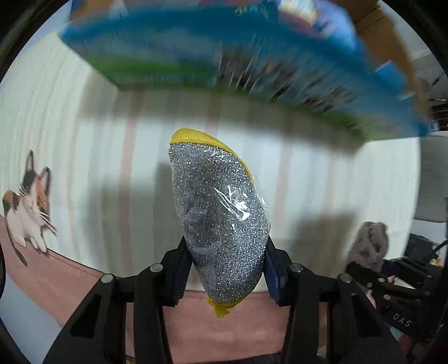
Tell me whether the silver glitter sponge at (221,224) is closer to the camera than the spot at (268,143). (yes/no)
yes
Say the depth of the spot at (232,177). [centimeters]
Roughly 9.8 cm.
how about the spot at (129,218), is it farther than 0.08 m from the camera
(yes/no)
yes
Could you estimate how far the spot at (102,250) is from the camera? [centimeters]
Its depth is about 17.9 cm.
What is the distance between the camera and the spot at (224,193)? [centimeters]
It's about 9.6 cm away.
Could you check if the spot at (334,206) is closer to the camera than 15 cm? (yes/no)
no
